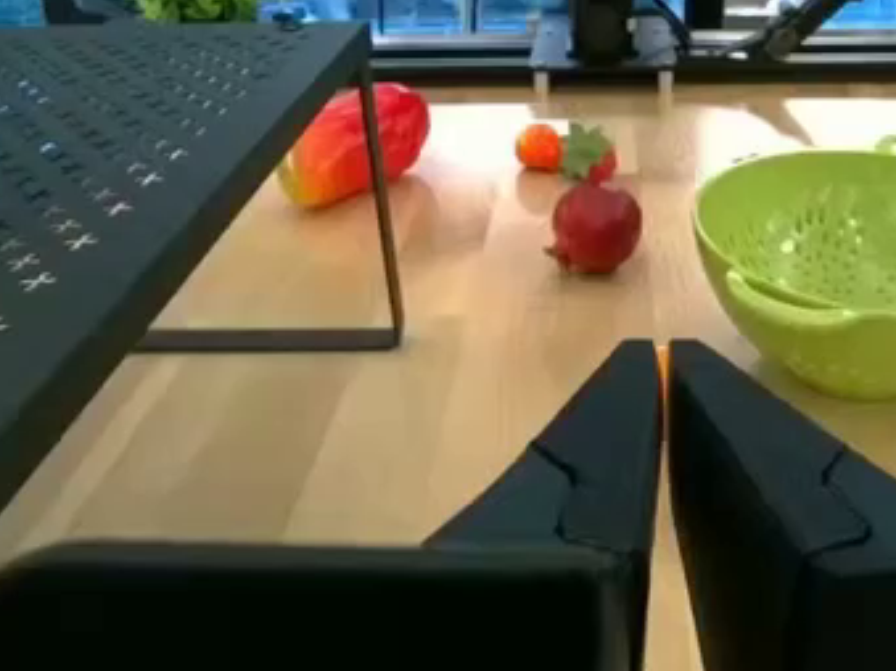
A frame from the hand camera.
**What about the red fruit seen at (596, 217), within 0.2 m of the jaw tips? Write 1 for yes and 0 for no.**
0

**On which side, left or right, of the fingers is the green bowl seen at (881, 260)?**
For the green bowl seen at (881, 260), it's right.

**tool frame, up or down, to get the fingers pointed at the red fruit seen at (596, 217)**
To aim directly at the red fruit seen at (596, 217), the end effector must shift, in its own frame, down.

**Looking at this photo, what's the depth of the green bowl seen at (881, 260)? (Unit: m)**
Approximately 0.391 m.

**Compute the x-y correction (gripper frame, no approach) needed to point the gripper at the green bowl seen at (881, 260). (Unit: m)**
The gripper should go 0.129 m right and 0.092 m down.

